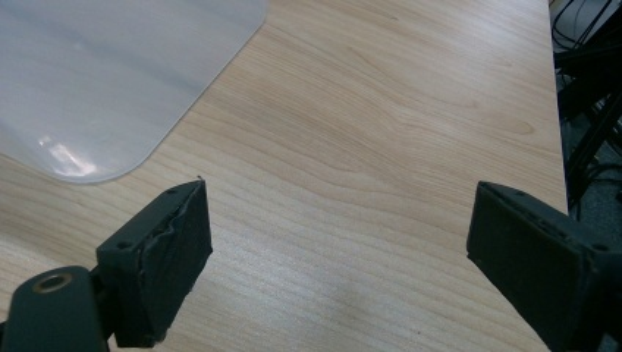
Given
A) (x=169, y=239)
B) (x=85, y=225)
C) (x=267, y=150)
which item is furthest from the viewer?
(x=267, y=150)

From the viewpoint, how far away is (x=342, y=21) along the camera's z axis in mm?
234

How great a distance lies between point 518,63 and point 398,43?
104 mm

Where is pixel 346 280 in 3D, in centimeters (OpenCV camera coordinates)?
(1.7, 4.6, 14.2)

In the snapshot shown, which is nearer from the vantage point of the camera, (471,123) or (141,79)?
(141,79)

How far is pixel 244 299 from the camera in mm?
130

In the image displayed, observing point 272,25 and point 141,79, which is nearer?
point 141,79

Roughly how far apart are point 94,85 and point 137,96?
22mm

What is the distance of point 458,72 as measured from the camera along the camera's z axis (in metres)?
0.232

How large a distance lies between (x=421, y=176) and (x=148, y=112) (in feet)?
0.493

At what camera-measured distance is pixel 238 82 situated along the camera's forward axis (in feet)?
0.608

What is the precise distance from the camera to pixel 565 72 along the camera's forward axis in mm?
1157

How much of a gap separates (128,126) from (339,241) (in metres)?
0.118

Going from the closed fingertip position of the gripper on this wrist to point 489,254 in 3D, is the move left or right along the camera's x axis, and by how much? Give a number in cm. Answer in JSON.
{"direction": "right", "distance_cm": 4.1}

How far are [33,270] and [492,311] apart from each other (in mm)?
195

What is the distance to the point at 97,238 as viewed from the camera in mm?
130

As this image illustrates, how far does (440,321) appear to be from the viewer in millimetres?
141

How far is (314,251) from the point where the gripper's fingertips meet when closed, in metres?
0.043

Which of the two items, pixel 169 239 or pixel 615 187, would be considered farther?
pixel 615 187

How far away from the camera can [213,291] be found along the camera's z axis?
12.9cm

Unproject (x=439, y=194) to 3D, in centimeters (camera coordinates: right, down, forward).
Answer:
(7.2, 1.0, 17.5)

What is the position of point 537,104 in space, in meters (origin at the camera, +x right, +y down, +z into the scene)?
(0.167, -0.053, 0.232)

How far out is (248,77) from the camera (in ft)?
0.620

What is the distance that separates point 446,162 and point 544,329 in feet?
0.422

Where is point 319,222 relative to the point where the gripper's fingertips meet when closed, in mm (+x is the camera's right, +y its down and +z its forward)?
(-5, 14, 41)

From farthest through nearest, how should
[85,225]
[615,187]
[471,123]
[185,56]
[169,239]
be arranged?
[615,187]
[471,123]
[185,56]
[85,225]
[169,239]

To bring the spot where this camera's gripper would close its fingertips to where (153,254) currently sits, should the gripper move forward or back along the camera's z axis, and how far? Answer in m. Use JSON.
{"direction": "back", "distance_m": 0.047}
